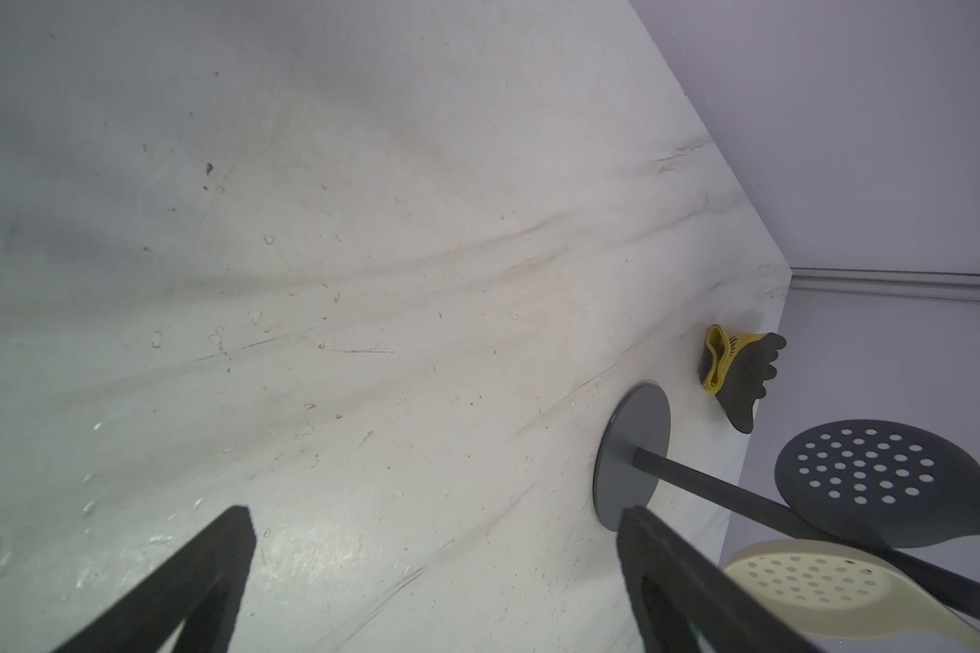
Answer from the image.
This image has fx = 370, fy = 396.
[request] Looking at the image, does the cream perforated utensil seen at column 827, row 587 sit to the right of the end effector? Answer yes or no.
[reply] Yes
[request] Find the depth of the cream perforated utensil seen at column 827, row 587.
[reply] The cream perforated utensil seen at column 827, row 587 sits about 25.4cm away.
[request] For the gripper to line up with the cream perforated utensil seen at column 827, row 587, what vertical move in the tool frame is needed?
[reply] 18.1cm down relative to the gripper axis.
